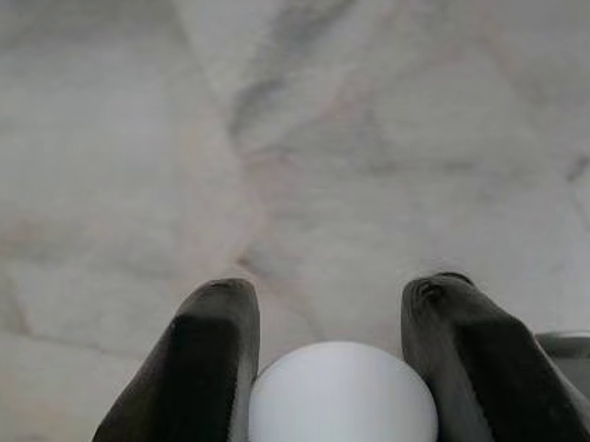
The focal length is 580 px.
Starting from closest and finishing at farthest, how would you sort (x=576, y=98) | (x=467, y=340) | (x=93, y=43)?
(x=467, y=340)
(x=576, y=98)
(x=93, y=43)

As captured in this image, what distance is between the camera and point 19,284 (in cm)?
74.3

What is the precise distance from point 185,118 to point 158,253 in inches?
6.59

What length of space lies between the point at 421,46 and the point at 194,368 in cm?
66.6

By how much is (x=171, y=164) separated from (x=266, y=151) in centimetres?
11.8

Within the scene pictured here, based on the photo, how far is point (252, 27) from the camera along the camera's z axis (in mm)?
714

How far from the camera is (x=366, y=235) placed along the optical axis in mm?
654

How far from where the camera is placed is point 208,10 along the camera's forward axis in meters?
0.733

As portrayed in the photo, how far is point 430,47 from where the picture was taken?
674 millimetres

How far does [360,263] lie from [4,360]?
0.485 m

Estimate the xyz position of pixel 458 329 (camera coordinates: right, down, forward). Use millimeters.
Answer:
(21, 14, 75)

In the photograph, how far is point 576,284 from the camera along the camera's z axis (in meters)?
0.612

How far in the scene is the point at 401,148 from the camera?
2.169 ft

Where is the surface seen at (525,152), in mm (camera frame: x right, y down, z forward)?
(249, -74, 638)

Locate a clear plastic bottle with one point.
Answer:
(340,441)

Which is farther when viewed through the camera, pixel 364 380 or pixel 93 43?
pixel 93 43

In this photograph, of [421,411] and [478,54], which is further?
[478,54]

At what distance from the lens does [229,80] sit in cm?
70.8
